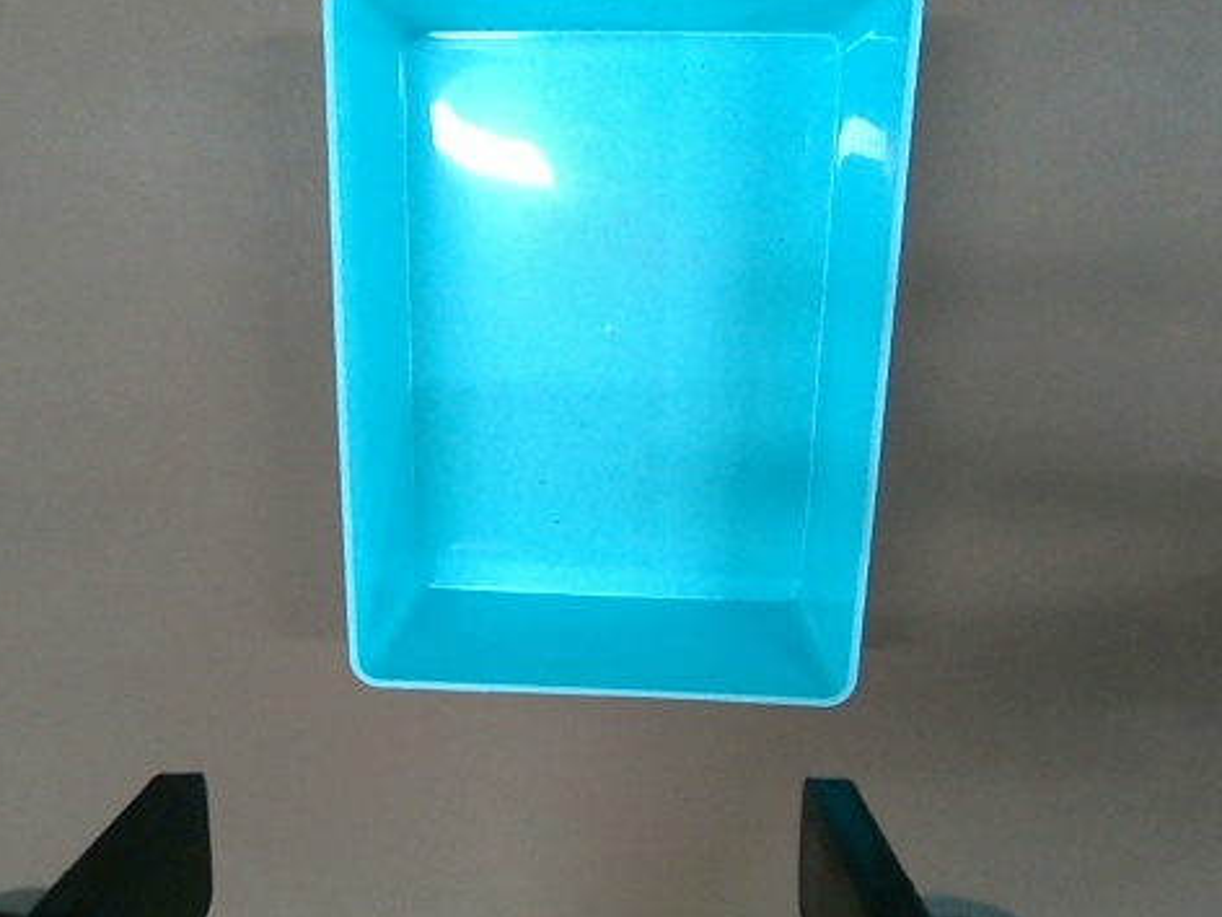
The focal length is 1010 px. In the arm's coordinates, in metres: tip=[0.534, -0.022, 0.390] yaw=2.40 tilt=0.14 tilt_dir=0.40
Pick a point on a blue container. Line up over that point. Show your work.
Blue container: at (620, 185)
Going straight down, the gripper lands at: (591, 413)
Error right in the image: about 0.016 m
Error up in the image: about 0.119 m
Image right, in the arm's axes = (cos(yaw), sin(yaw)) = (cos(2.40), sin(2.40)) = (-0.737, 0.675)
Image up, in the arm's axes = (-sin(yaw), cos(yaw)) = (-0.675, -0.737)
Move = error right * image right + error up * image up = 0.016 * (-0.737, 0.675) + 0.119 * (-0.675, -0.737) = (-0.092, -0.077) m
Target = tip + move = (0.534, -0.022) + (-0.092, -0.077) = (0.442, -0.099) m
Distance to move = sqrt((-0.092)^2 + (-0.077)^2) = 0.120 m
Lined up before the move (within 0.02 m)? 0.120 >= 0.02, so no
